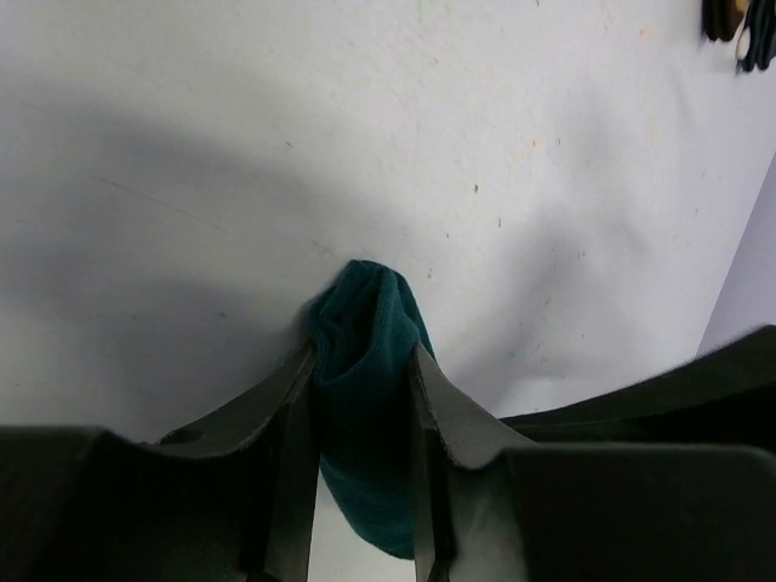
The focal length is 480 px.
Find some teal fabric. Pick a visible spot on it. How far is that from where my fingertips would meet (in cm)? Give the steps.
Where the fingertips would meet: at (367, 350), depth ≈ 14.9 cm
Teal fabric: at (365, 321), depth ≈ 14.8 cm
Forward = object depth − fingertip depth = 14.8 − 14.9 = -0.1 cm
Right of the fingertips ≈ -0.1 cm
Down from the fingertips ≈ -0.9 cm
Straight-line distance = √(forward² + right² + down²) = √((-0.1)² + (-0.1)² + (-0.9)²) = 0.9 cm
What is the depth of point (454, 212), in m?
0.184
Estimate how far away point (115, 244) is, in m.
0.104
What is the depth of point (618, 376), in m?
0.405
